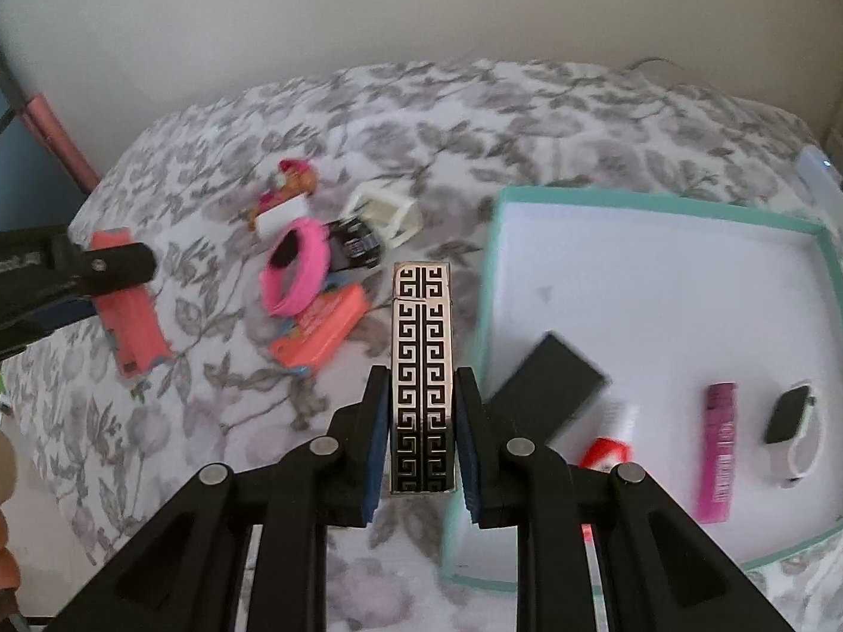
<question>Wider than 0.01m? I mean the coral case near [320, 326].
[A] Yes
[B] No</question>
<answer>[A] Yes</answer>
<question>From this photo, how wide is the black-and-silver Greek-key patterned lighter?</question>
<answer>0.019m</answer>
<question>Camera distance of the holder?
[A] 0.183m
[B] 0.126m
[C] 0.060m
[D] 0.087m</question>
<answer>[B] 0.126m</answer>
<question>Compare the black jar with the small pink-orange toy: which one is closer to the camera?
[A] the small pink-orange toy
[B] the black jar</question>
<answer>[B] the black jar</answer>
